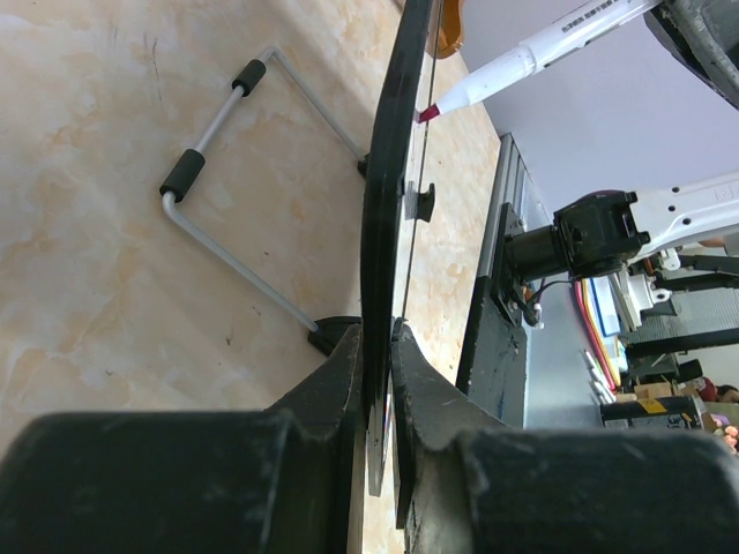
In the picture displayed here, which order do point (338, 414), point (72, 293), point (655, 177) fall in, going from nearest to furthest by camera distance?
1. point (338, 414)
2. point (72, 293)
3. point (655, 177)

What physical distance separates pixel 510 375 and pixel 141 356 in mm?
400

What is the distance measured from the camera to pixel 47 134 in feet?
0.545

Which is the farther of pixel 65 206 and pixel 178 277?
pixel 178 277

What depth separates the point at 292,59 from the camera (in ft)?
1.007

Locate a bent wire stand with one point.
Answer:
[184,174]

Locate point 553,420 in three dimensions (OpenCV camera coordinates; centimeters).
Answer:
(23.0, 18.4, 57.8)

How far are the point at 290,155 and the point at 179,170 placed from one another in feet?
0.294

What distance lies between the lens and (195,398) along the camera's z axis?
18.8 cm

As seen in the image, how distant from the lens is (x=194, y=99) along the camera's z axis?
0.227 meters

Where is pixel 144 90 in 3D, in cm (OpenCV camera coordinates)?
(-10.6, -8.6, 20.5)

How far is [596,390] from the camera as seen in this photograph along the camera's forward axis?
82.9 cm

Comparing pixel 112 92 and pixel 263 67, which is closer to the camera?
pixel 112 92

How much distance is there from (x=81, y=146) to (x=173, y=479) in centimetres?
18.7

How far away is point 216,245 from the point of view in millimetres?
215

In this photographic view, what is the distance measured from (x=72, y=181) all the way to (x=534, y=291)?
0.559m

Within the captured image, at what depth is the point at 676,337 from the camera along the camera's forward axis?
66.61 inches

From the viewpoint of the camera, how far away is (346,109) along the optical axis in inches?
13.78
